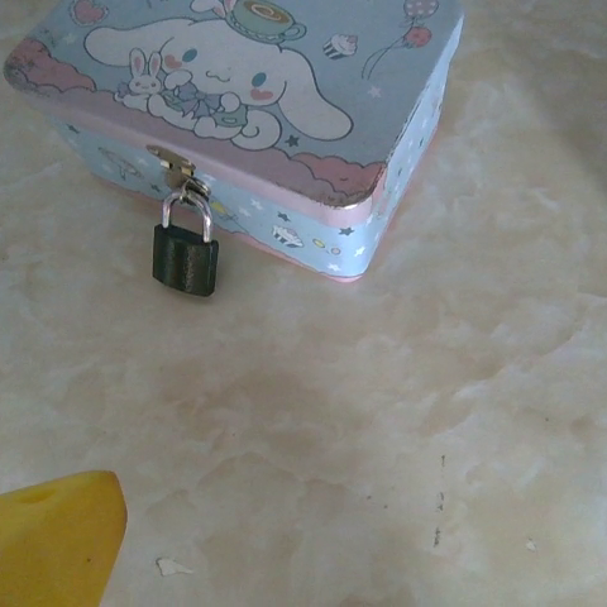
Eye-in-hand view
would the gripper's fingertips end up short of the pastel tin at (254, 89) after going 9 cm forward? True or false?
true
Sideways direction to move the gripper toward the padlock at (186, 257)?
left
Should the gripper move to the right or to the left in order to pull away from the pastel tin at (254, 89)?
right
Considering only the image's vertical axis, to reach the pastel tin at (254, 89), which way does the padlock at (186, 257) need to move?
up
